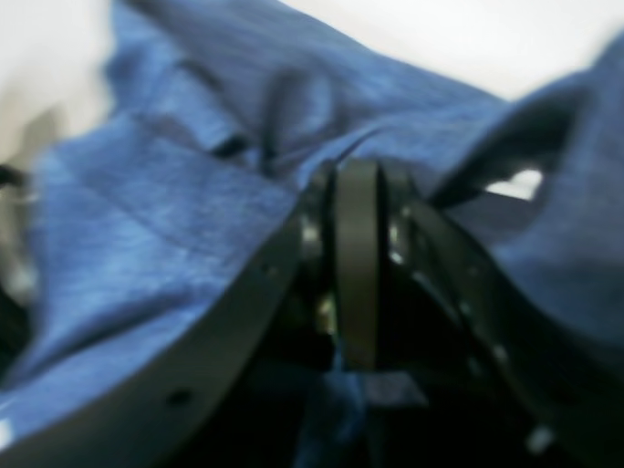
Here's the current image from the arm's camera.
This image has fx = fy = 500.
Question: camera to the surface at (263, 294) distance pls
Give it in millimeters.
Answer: 78

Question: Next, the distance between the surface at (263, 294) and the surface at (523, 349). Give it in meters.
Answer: 0.038

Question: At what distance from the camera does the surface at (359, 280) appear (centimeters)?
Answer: 9.0

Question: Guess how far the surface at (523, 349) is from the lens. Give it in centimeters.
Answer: 6.1

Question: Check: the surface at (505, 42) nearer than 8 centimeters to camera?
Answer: no

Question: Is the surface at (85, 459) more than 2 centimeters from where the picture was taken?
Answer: yes

